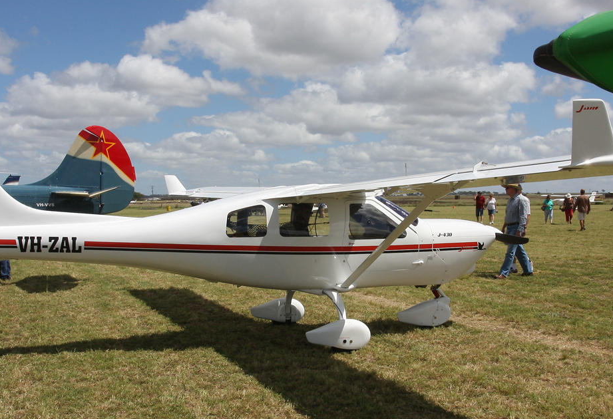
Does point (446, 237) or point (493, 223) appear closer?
point (446, 237)

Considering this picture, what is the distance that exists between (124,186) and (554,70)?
14.5 meters

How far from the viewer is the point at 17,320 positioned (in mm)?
7880

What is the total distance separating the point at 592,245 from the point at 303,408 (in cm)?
1694

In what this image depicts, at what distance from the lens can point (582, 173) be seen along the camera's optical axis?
13.7 ft

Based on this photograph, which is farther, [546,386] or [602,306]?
[602,306]

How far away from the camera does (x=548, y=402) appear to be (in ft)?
15.5

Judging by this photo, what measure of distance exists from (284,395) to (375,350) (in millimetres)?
1879

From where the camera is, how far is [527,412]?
178 inches

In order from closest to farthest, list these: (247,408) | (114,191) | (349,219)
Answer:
(247,408) → (349,219) → (114,191)

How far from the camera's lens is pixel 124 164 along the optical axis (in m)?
15.3

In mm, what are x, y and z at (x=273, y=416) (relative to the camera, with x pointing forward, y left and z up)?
(4434, 298, -1859)

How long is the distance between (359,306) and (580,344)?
3626 mm

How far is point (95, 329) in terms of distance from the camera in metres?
7.37

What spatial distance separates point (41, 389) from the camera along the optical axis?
4.98m

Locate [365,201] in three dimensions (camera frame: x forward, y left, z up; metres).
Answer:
(7.07, -0.81, 0.09)

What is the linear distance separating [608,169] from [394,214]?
11.3 feet

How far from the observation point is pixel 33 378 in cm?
528

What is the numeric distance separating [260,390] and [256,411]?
52 cm

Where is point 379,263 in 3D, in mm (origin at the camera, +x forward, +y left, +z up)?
(7084, -1008, -768)

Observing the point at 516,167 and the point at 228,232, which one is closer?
the point at 516,167

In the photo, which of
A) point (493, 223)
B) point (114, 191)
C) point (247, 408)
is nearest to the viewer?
point (247, 408)

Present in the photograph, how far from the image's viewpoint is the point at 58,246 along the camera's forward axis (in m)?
5.87
